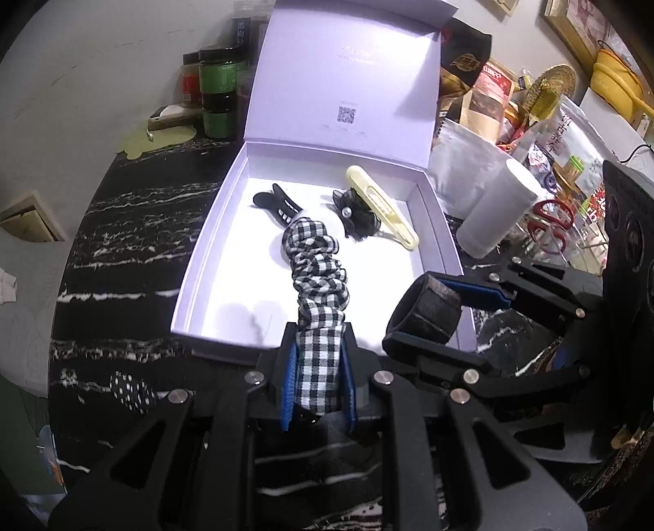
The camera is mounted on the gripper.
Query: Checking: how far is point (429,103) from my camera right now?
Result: 24 centimetres.
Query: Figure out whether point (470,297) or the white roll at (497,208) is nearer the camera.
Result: Point (470,297) is in front.
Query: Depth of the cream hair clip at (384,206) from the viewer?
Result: I'd say 26 centimetres.
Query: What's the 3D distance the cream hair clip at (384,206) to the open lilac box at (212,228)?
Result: They're about 18 centimetres apart.
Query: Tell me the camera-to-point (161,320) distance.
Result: Estimated at 19 centimetres.
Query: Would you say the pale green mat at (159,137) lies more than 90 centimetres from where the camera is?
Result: Nope.
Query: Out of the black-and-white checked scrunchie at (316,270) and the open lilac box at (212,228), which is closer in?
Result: The black-and-white checked scrunchie is nearer.
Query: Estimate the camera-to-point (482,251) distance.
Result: Roughly 28 centimetres.
